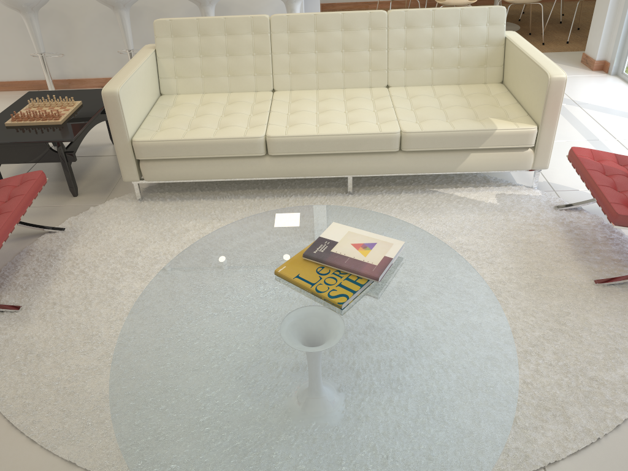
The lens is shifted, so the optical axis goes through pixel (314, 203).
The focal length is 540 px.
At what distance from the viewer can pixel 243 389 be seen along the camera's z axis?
5.35 feet

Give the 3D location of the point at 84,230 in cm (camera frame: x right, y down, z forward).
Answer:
(-133, 16, 314)

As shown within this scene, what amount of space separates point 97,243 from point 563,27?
19.8 ft

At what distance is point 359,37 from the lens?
363 cm

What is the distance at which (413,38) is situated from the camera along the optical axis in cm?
363

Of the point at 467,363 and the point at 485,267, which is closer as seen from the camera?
the point at 467,363

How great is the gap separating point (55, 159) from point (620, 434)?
3230mm

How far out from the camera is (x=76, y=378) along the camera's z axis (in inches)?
86.7

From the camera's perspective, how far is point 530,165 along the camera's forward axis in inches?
127

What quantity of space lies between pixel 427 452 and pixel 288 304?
0.71 metres

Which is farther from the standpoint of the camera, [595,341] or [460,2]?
[460,2]

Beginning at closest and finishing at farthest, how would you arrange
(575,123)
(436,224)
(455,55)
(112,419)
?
1. (112,419)
2. (436,224)
3. (455,55)
4. (575,123)

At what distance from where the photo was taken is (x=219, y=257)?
2.20m

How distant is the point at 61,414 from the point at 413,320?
54.0 inches

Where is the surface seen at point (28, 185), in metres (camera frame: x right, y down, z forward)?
(-1.47, -0.09, 2.80)

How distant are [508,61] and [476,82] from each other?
24 centimetres

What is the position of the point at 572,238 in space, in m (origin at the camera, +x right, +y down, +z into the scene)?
(1.37, 0.19, 2.89)

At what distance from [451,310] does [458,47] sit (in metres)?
2.31

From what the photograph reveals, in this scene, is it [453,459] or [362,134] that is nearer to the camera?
[453,459]

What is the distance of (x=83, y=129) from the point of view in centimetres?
337

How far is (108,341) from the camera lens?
237 centimetres

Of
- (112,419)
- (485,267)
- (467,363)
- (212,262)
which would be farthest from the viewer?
(485,267)

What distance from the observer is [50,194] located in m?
3.54
